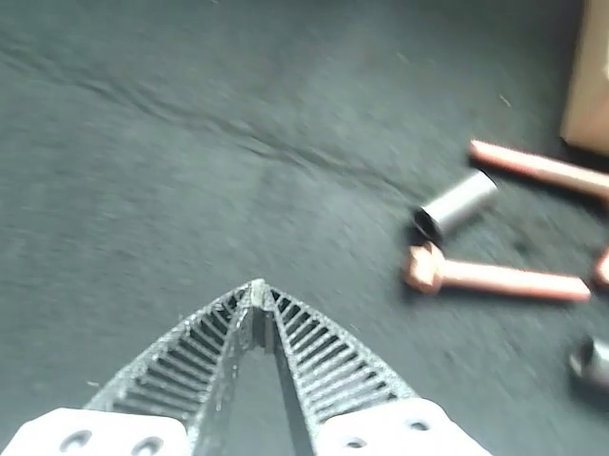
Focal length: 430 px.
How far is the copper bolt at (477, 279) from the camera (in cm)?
17.4
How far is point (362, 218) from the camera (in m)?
0.191
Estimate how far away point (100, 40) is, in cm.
23.3
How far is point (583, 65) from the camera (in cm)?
21.2
